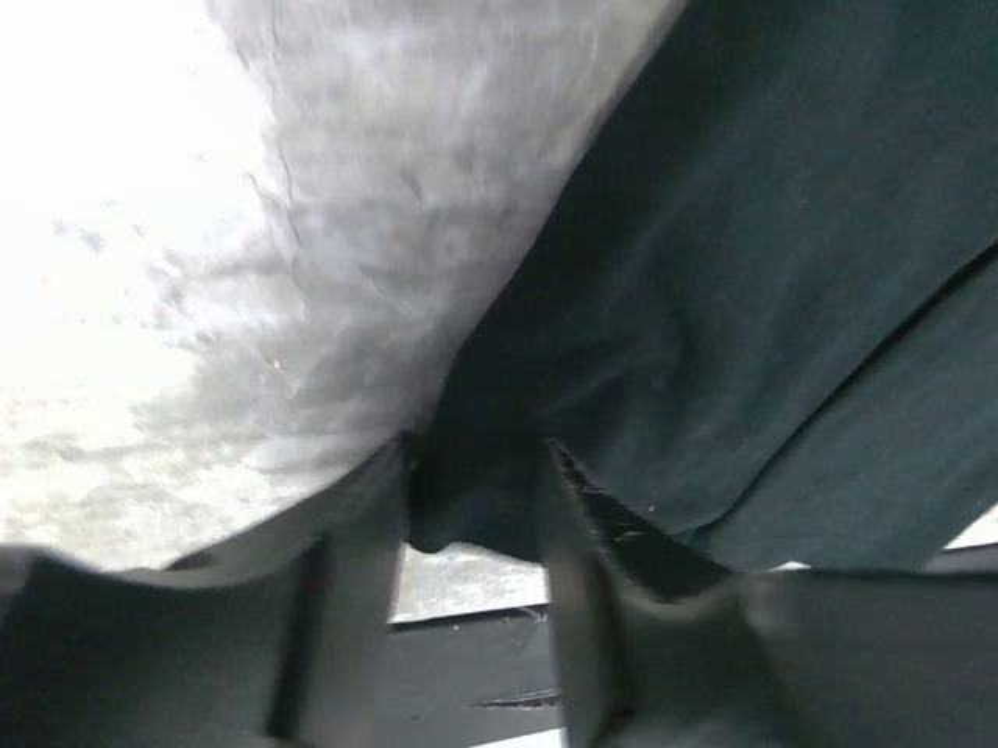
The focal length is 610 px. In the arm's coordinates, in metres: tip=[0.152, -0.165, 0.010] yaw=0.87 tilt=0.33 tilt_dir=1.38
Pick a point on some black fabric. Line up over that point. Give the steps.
Black fabric: at (777, 201)
Going straight down, the gripper lands at: (472, 449)
Offset right in the picture ≈ 0.065 m
Offset up in the picture ≈ 0.058 m
Picture right, in the arm's axes = (cos(yaw), sin(yaw)) = (cos(0.87), sin(0.87)) = (0.645, 0.764)
Picture up, in the arm's axes = (-sin(yaw), cos(yaw)) = (-0.764, 0.645)
Move = offset right · picture right + offset up · picture up = 0.065 · (0.645, 0.764) + 0.058 · (-0.764, 0.645) = (-0.002, 0.087) m
Goal = tip + move = (0.152, -0.165) + (-0.002, 0.087) = (0.150, -0.078) m
Distance to move = √((-0.002)² + 0.087²) = 0.087 m
Lined up before moving (within 0.02 m)? 0.087 ≥ 0.02, so no
